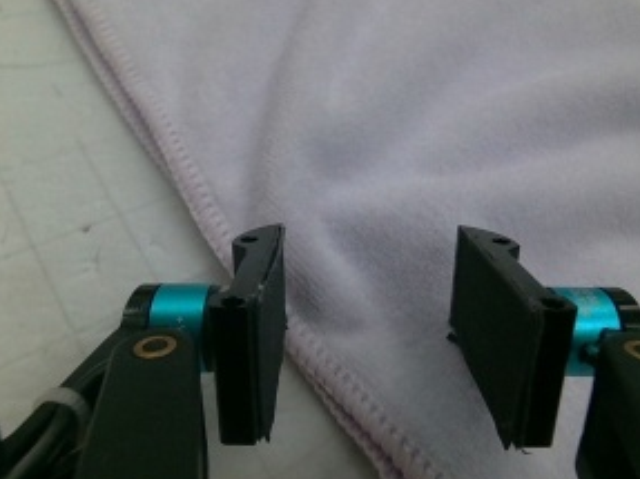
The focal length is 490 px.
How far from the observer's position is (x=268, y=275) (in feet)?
0.26

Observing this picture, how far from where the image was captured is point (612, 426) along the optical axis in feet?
0.21

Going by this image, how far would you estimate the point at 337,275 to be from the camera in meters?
0.10

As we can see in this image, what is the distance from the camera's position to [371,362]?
3.75 inches

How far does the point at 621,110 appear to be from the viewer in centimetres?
19.4

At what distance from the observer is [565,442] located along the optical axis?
0.320ft

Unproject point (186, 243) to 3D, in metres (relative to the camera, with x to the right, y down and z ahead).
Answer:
(-0.033, 0.001, 0.120)

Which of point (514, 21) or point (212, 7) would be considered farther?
point (514, 21)

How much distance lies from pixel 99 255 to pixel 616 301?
10.6 centimetres

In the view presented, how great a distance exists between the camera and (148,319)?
7.7 centimetres

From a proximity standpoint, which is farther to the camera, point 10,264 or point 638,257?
point 638,257

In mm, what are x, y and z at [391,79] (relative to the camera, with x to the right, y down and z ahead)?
(25, -56, 168)

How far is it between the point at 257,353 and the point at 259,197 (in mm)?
50

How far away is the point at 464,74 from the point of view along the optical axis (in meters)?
0.18

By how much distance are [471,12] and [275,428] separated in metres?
0.19

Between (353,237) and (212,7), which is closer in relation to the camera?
(353,237)

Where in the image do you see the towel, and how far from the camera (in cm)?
(520, 110), 17.7 cm

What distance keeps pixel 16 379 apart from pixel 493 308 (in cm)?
9.2
